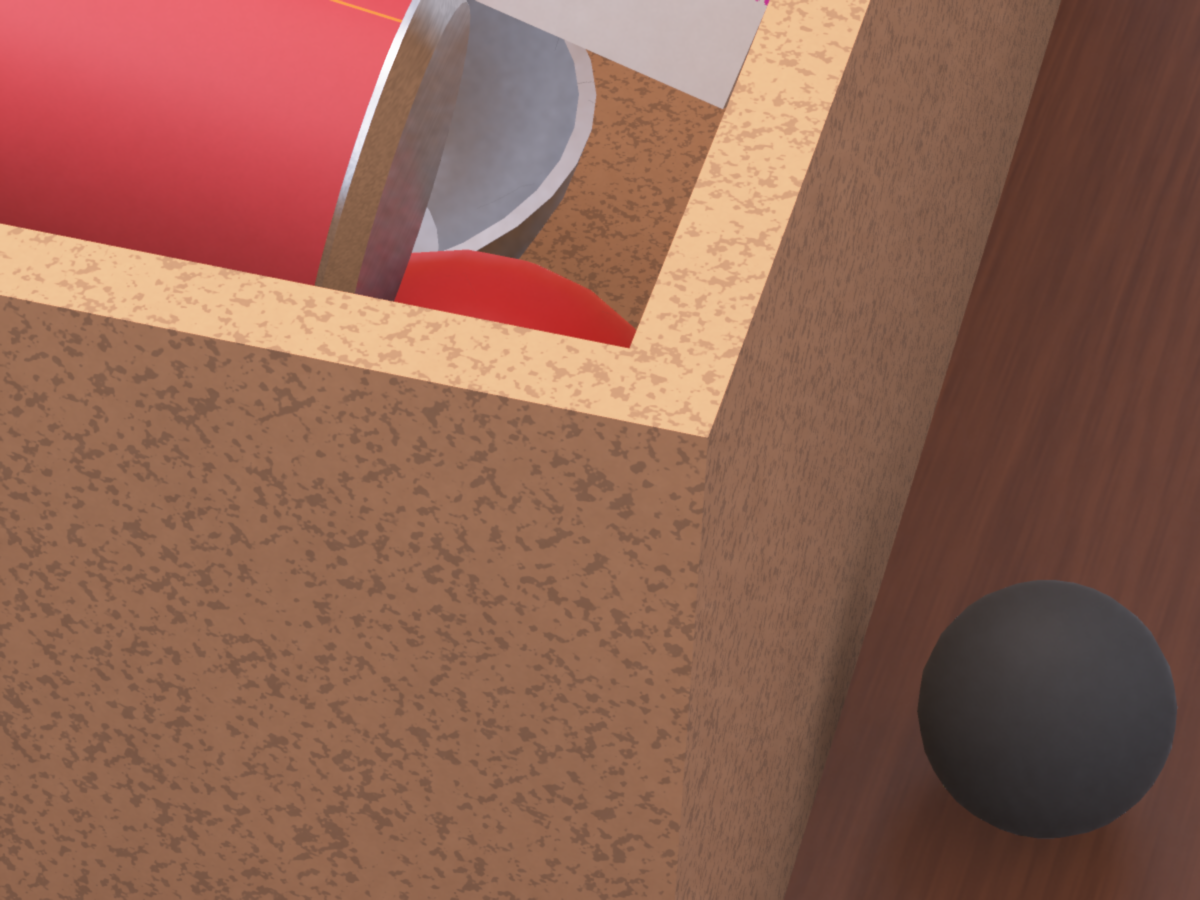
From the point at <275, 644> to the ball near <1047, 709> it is 6 inches.
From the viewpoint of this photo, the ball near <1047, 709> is 24 inches away.
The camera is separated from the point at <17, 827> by 20 inches.
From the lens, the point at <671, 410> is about 17 inches away.
